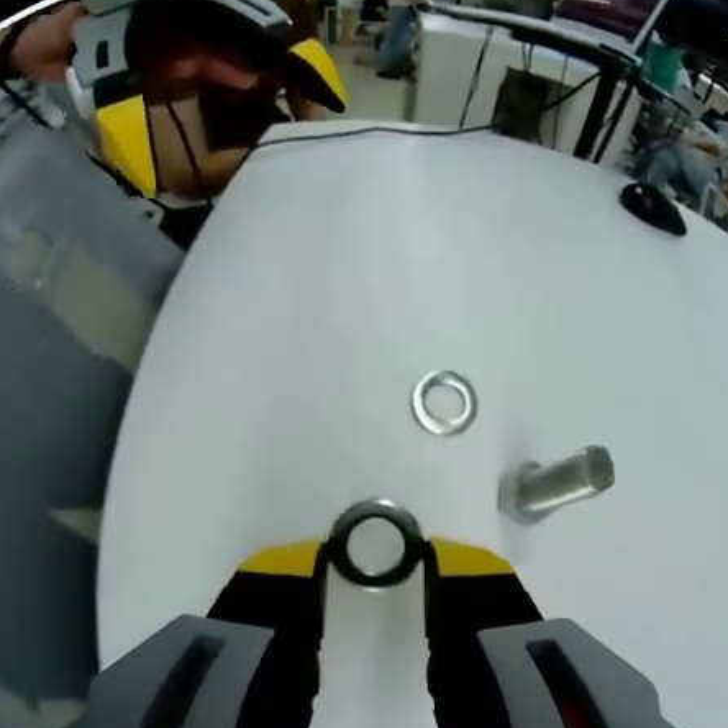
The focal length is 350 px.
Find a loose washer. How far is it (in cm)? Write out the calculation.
Pixel: (445, 402)
Edge pixels: (410, 404), (476, 404)
Apparent size = 476 - 410 = 66 px
Physical size: about 3.6 cm
Depth = focal length * physical size / apparent size = 350 * 3.6 / 66 = 19.1 cm
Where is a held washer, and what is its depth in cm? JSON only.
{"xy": [376, 545], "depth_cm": 15.4}
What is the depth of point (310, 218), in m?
0.24
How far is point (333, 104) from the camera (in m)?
0.14
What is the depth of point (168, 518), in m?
0.16
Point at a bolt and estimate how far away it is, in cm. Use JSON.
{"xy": [559, 482], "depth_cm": 11.5}
